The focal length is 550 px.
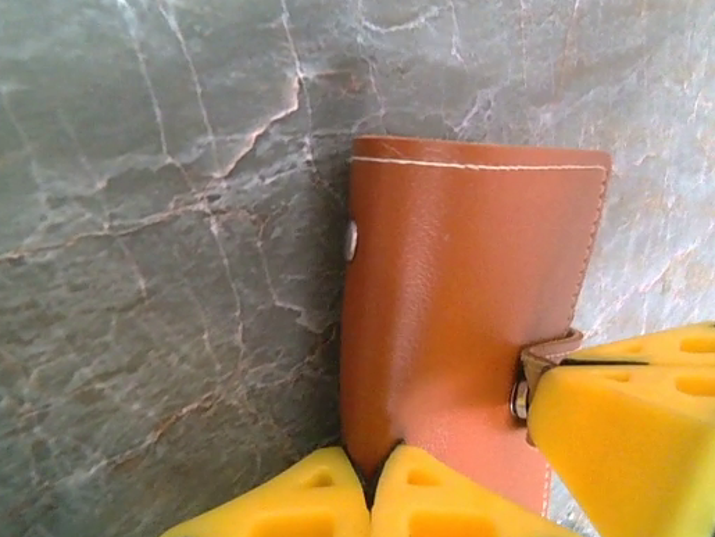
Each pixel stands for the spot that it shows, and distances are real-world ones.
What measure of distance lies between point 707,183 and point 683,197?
0.03 metres

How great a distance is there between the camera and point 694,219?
241mm

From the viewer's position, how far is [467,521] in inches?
2.73

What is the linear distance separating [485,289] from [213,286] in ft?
0.16

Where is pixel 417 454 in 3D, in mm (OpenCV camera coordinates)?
(10, 30, 88)

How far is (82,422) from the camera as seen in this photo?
2.72 inches

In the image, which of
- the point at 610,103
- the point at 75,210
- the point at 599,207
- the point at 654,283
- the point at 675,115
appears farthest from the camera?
the point at 654,283

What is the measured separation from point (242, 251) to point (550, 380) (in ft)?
0.21

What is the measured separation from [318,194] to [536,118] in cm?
6.7

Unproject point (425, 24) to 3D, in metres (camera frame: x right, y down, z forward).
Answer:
(0.012, -0.042, 0.094)

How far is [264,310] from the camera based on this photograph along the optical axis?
0.09 m

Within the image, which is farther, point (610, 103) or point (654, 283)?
point (654, 283)

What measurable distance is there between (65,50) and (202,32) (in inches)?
0.65

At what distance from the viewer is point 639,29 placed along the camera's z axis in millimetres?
154

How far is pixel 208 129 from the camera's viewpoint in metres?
0.07

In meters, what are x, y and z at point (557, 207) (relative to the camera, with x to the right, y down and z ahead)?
(0.040, -0.012, 0.109)

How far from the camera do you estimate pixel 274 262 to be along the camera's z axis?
0.08 meters

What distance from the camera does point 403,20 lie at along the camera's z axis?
0.298 ft

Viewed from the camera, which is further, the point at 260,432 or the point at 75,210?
the point at 260,432

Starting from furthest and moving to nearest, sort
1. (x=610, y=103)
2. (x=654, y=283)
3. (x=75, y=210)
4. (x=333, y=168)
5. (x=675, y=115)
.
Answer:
(x=654, y=283) > (x=675, y=115) > (x=610, y=103) > (x=333, y=168) > (x=75, y=210)

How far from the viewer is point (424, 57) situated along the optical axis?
96mm

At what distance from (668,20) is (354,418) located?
0.16m

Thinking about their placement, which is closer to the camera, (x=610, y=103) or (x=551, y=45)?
(x=551, y=45)
